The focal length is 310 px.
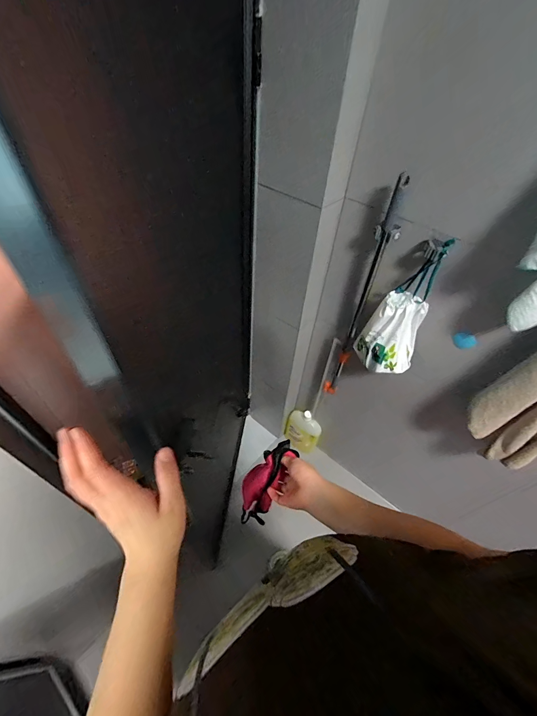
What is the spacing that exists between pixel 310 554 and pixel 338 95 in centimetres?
75.4

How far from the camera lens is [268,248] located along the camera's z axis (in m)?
0.935

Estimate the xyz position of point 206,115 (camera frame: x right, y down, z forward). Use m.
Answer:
(-0.146, -0.567, 0.722)

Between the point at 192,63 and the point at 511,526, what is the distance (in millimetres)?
1688

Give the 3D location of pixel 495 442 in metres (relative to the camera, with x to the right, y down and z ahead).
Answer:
(0.557, 0.206, 0.754)

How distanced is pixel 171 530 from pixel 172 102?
0.870 m

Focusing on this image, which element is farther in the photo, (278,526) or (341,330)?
(278,526)

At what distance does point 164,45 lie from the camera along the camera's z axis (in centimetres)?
64.0

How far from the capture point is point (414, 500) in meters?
1.371

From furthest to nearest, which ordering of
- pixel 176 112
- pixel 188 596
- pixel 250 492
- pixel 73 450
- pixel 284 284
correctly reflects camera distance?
pixel 188 596
pixel 284 284
pixel 176 112
pixel 250 492
pixel 73 450

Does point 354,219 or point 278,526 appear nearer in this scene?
point 354,219

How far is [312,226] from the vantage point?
0.789 metres

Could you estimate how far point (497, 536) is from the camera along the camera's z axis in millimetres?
1176

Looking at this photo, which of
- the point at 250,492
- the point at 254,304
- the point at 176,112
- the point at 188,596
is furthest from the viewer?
the point at 188,596

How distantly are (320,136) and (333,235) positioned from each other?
25.8 cm

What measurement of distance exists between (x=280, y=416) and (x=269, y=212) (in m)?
0.982

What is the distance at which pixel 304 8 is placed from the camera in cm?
58.0

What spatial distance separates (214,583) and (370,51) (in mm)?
1735

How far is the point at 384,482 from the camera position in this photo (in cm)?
142.2

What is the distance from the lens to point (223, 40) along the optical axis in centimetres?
61.5

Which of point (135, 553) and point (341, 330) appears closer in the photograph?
point (135, 553)

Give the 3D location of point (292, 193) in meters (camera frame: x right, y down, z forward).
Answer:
(0.060, -0.411, 0.771)

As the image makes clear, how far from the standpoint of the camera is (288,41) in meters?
0.633
